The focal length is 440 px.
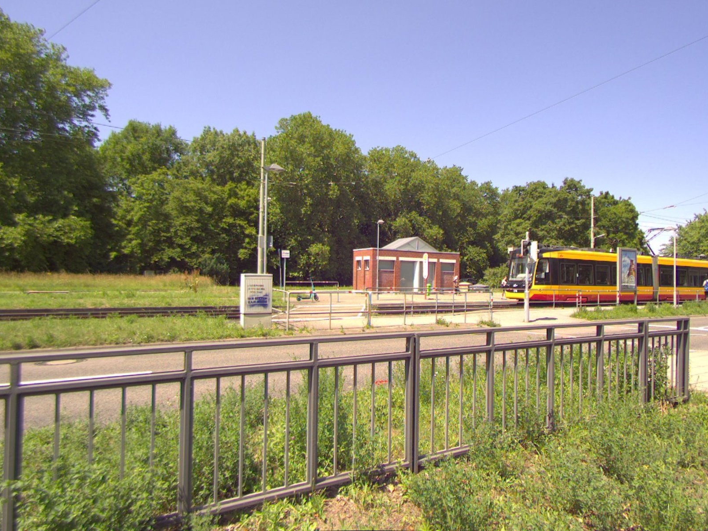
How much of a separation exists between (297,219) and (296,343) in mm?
46851

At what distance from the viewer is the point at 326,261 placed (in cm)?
5701

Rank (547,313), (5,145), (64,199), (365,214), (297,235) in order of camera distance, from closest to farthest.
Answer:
(547,313)
(5,145)
(64,199)
(297,235)
(365,214)

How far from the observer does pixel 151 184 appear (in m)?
57.0

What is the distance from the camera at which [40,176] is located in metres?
39.1

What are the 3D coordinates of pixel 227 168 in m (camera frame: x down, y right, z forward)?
(-12.25, -16.67, 58.28)

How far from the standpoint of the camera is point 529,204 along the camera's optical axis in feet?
196

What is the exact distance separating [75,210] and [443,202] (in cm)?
5201

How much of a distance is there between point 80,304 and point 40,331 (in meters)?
8.74

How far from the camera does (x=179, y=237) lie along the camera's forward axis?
1844 inches

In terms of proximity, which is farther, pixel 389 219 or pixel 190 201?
pixel 389 219

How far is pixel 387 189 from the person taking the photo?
6805 centimetres

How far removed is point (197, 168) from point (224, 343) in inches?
2117

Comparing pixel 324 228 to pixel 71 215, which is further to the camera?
pixel 324 228

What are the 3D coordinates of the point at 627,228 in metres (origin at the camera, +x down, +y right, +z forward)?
(-5.43, 42.09, 65.67)

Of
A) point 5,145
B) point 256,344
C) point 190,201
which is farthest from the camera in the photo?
point 190,201

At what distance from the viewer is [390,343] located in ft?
33.1

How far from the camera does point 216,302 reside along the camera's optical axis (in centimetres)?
1925

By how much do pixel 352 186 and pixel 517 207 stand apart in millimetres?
25524

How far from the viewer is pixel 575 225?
196ft

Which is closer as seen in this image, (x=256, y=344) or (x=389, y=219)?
(x=256, y=344)

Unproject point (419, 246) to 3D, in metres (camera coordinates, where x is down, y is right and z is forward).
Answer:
(-1.42, 5.25, 34.55)

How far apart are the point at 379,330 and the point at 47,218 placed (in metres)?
37.3
